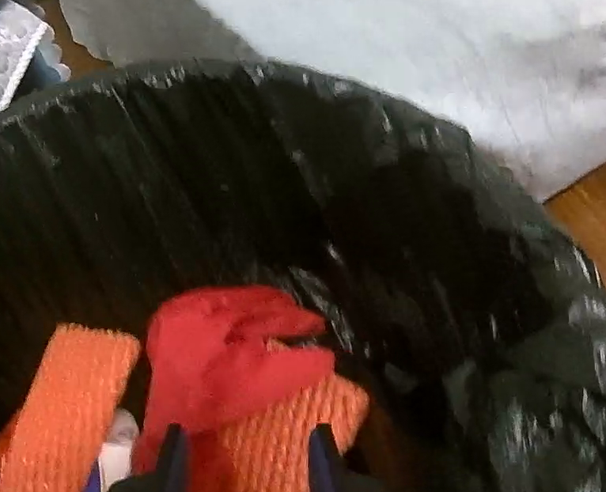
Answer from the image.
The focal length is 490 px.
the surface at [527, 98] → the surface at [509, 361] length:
38.1 cm.
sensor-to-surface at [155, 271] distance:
25.5 cm.
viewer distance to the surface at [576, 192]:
85.0 cm.
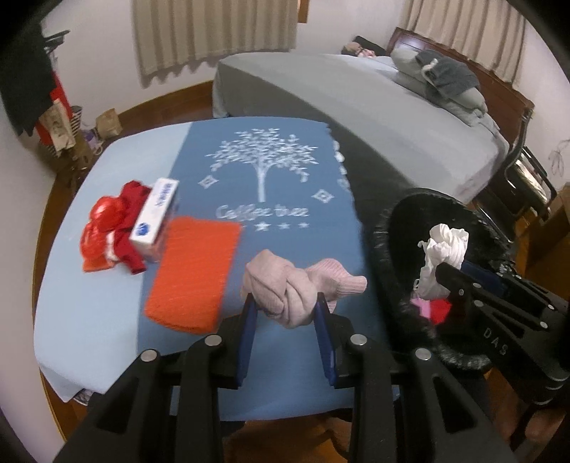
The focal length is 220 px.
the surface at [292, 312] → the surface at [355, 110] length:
77.5 cm.
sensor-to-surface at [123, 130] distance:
143.9 cm.
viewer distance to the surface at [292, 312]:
10.9 cm.
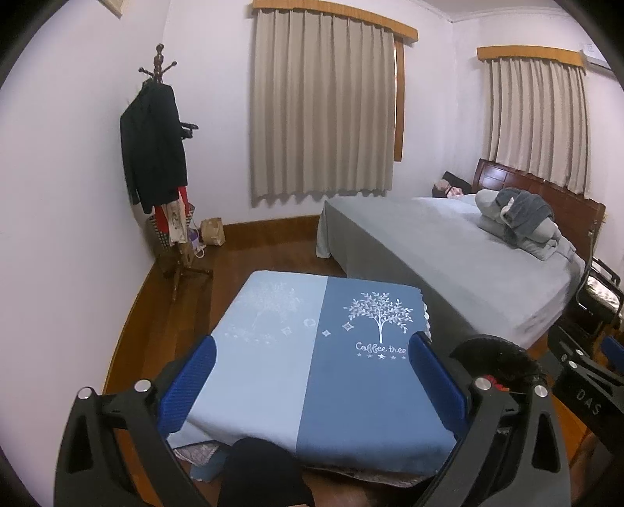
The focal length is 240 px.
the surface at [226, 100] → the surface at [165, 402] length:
238.4 cm.
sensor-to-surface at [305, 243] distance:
234.4 cm.
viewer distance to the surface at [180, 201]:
140.1 cm.
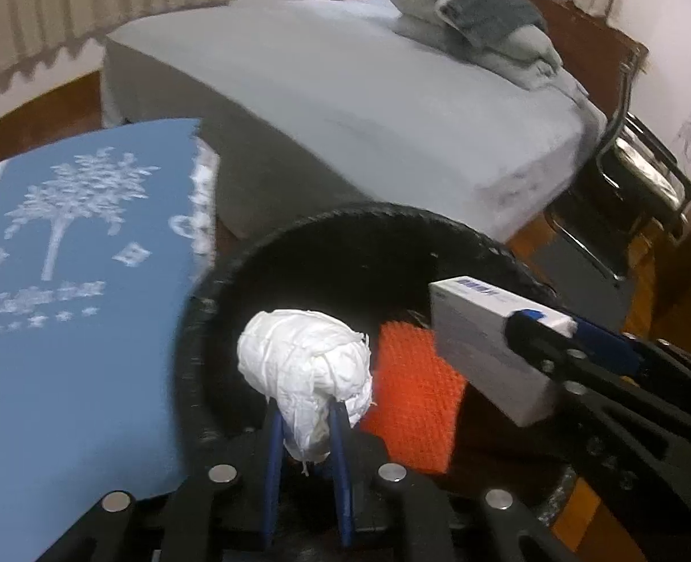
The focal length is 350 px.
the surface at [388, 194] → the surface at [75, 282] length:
40.8 cm.
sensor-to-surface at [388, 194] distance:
49.1 cm.
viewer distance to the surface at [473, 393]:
33.2 cm.
